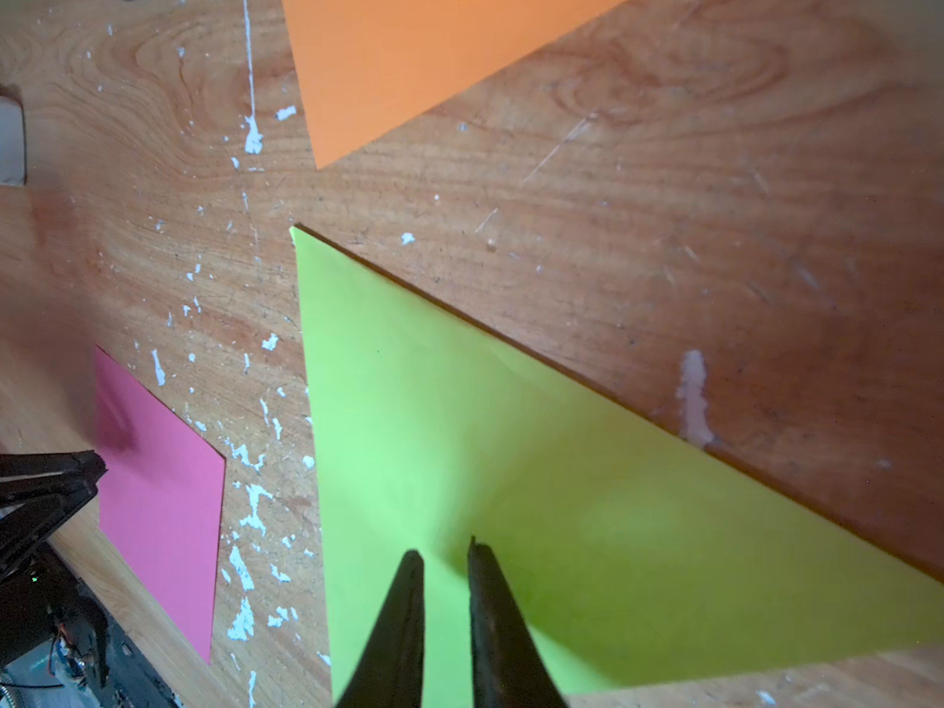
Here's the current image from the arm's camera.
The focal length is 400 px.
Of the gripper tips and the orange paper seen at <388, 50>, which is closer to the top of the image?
the orange paper seen at <388, 50>
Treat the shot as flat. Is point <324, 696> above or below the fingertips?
below
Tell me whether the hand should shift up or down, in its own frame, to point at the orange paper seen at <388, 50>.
up
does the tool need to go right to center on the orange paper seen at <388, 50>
no
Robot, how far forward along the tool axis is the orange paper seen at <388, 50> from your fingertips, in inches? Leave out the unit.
3.3
